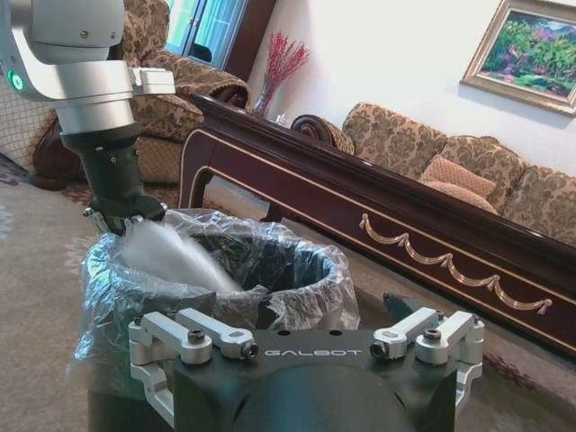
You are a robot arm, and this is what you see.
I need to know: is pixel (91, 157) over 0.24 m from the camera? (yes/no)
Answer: Yes
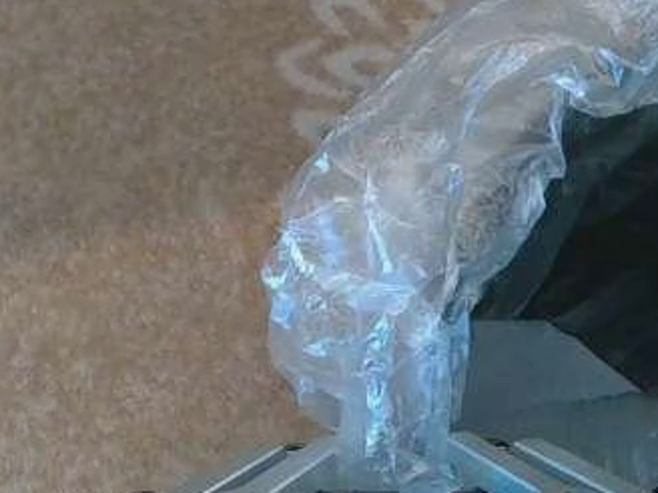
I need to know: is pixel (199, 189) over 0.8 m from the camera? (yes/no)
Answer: No
